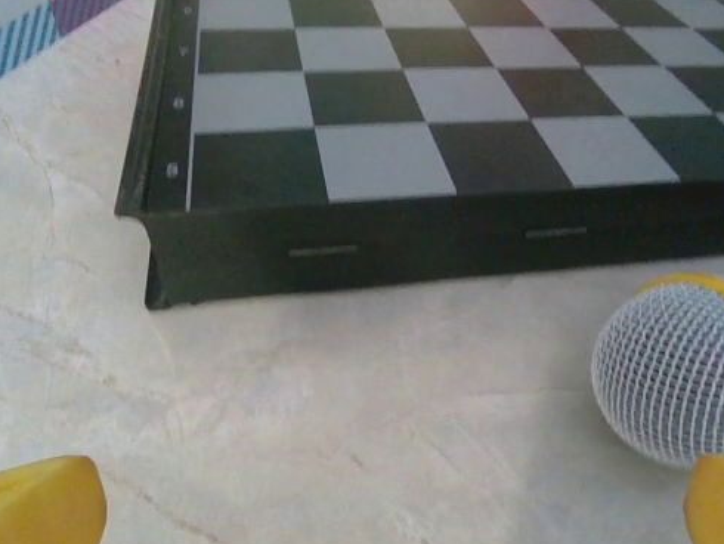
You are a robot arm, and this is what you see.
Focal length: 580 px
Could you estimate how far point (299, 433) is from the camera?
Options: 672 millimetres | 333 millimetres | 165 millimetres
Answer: 165 millimetres
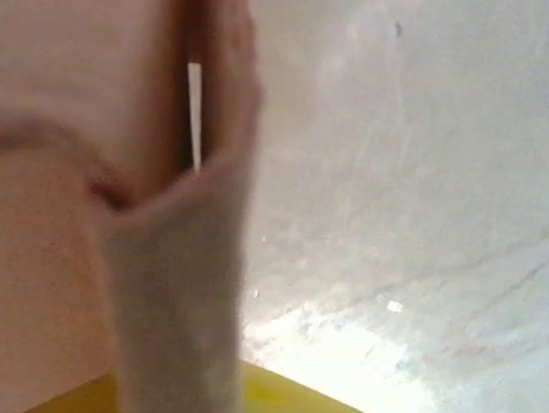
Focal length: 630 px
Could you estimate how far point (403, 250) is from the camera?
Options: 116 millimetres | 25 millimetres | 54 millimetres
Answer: 116 millimetres
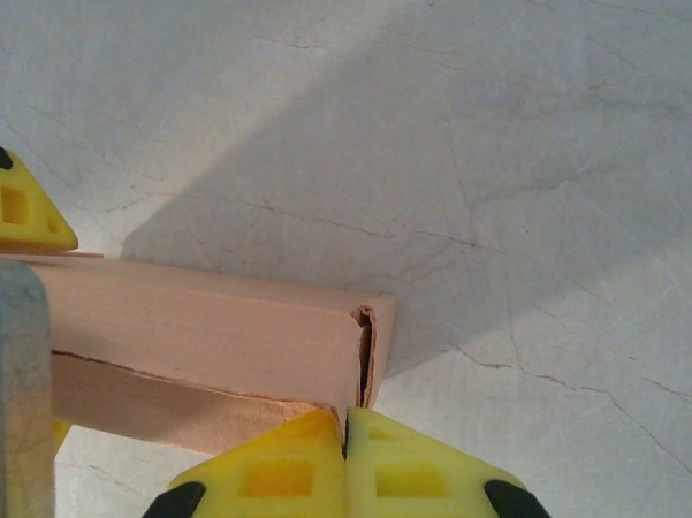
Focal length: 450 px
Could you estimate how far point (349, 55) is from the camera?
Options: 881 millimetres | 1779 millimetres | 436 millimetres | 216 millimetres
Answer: 216 millimetres
